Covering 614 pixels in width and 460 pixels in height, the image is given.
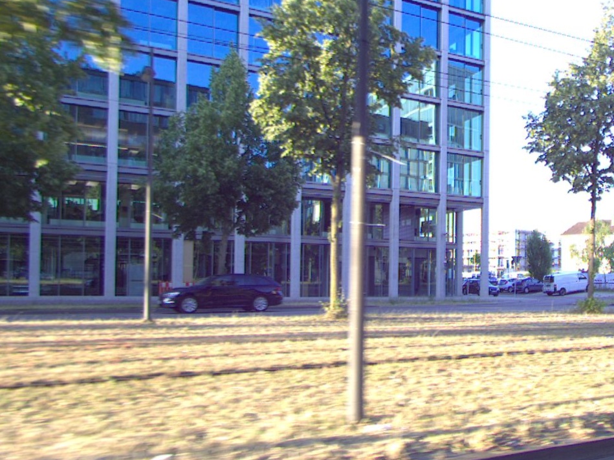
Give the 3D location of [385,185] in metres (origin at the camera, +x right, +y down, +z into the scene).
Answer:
(5.63, -3.03, 45.25)

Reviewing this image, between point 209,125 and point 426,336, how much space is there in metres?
17.6

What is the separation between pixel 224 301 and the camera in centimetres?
2449

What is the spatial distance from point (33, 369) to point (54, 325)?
6.20 m

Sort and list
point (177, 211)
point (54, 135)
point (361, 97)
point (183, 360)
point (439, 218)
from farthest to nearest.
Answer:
point (439, 218), point (177, 211), point (54, 135), point (183, 360), point (361, 97)

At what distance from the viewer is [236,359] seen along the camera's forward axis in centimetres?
876

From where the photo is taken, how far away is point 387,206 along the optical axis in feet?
149

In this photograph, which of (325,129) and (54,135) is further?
(325,129)

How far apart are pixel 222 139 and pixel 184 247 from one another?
48.1ft

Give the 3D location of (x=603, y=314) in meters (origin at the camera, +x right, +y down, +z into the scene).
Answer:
(8.59, 2.35, 17.48)

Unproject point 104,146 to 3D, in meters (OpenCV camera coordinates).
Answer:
(-11.24, -4.51, 38.16)

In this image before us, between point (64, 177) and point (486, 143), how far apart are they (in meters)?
32.4

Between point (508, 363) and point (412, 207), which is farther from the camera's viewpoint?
point (412, 207)

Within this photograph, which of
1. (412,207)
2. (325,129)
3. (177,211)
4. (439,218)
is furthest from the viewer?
(412,207)

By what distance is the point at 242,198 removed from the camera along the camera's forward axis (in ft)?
97.5

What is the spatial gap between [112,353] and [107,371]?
1.55m

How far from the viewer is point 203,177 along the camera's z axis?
26.7 m

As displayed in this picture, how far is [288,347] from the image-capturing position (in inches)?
396

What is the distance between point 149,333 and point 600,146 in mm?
17669

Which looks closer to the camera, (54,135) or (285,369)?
(285,369)

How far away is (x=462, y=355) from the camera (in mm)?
9269

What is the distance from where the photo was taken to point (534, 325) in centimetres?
1383

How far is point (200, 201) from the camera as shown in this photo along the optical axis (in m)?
30.3
